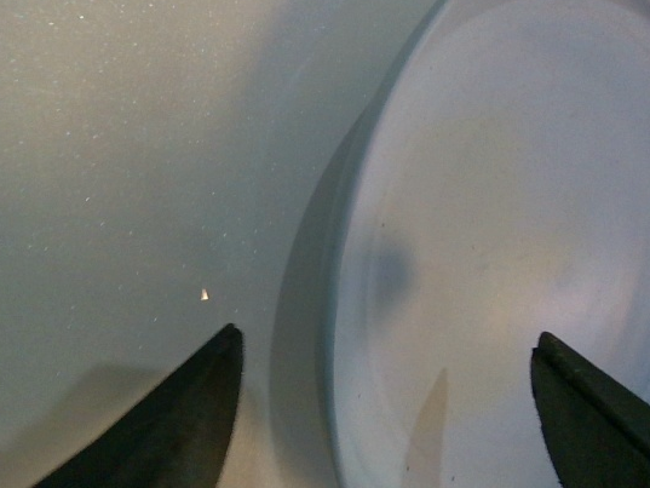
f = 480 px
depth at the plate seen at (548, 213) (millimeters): 144
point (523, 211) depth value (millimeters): 138
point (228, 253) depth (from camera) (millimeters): 106
